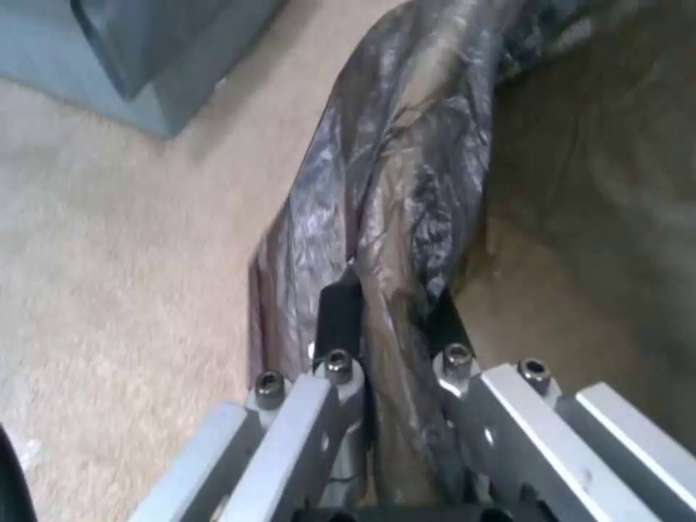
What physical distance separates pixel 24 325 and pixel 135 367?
0.448ft

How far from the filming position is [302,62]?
1.906 feet

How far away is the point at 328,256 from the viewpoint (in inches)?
5.74

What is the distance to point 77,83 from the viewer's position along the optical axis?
49.3cm

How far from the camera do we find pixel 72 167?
1.569ft

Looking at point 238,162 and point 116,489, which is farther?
point 238,162

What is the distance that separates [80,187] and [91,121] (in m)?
0.11

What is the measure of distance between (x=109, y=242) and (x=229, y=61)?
0.898 ft

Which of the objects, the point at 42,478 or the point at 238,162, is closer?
the point at 42,478

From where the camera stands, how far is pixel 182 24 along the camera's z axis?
406 mm

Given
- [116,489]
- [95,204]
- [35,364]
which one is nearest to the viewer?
[116,489]

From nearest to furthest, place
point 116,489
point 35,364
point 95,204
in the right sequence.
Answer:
point 116,489
point 35,364
point 95,204

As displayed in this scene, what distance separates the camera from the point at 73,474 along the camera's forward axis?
1.011 feet

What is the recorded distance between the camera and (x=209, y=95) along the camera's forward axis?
0.54 m

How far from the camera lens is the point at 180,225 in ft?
1.41

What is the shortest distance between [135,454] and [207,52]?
391mm

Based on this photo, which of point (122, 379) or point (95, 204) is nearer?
point (122, 379)

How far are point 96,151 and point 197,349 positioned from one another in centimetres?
30.1

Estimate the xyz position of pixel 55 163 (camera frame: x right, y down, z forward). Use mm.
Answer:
(-399, -106, 481)

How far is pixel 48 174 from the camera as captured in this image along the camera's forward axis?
0.47 metres

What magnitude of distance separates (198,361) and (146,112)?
277mm

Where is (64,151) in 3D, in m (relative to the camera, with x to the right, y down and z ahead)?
(-0.394, -0.120, 0.492)

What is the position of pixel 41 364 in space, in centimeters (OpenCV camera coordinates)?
(-30.7, 7.4, 35.4)
